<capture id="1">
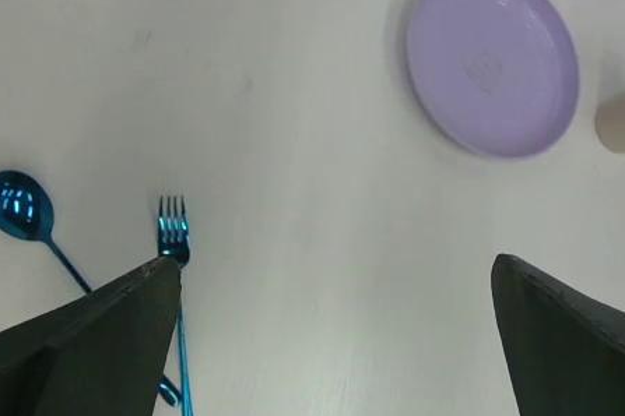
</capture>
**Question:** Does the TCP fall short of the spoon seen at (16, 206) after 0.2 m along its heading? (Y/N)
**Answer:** N

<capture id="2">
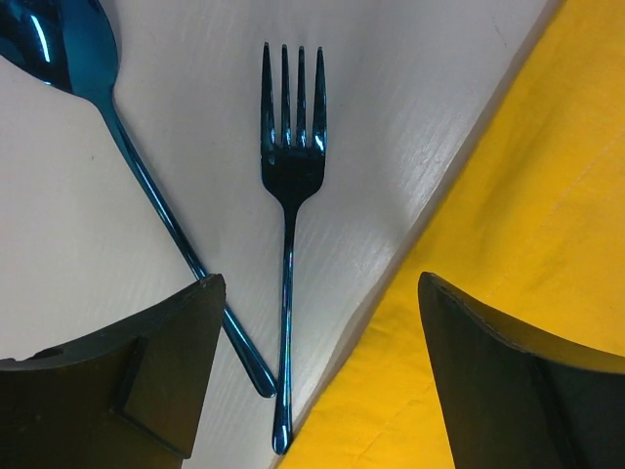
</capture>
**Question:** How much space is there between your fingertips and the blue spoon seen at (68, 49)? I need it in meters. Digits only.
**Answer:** 0.111

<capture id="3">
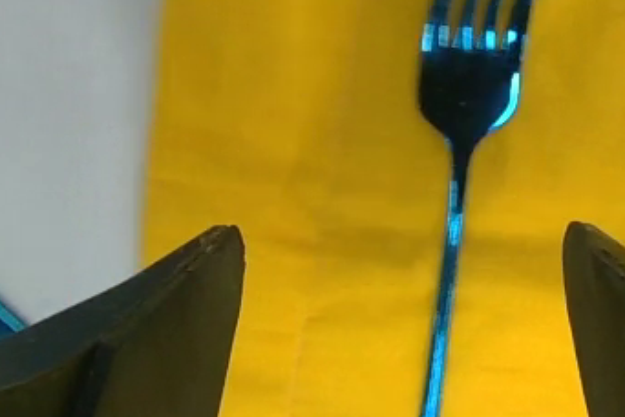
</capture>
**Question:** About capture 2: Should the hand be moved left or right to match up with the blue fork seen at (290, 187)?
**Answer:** left

